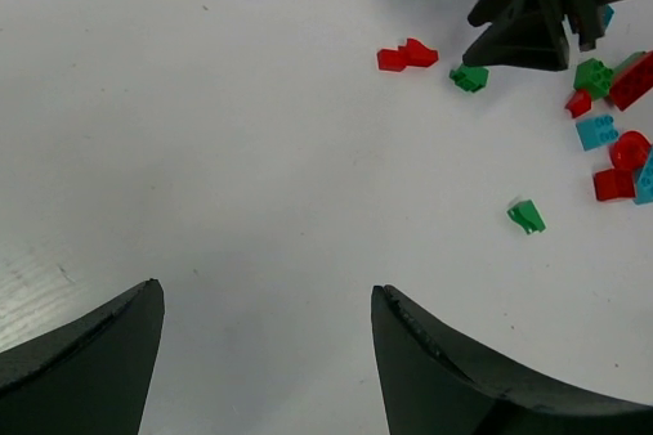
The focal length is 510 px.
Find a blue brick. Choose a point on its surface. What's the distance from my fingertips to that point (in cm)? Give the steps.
Where the fingertips would meet: pixel (265, 293), depth ≈ 14.9 cm
Blue brick: pixel (598, 133), depth ≈ 52.4 cm
Ahead = object depth - fingertip depth = 52.4 - 14.9 = 37.5 cm
Right of the fingertips ≈ 33.4 cm
Down from the fingertips ≈ -12.3 cm
Total distance = √(ahead² + right² + down²) = √(37.5² + 33.4² + (-12.3)²) = 51.7 cm
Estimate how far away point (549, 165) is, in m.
0.512
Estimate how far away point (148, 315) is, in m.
0.136
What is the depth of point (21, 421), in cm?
7.2
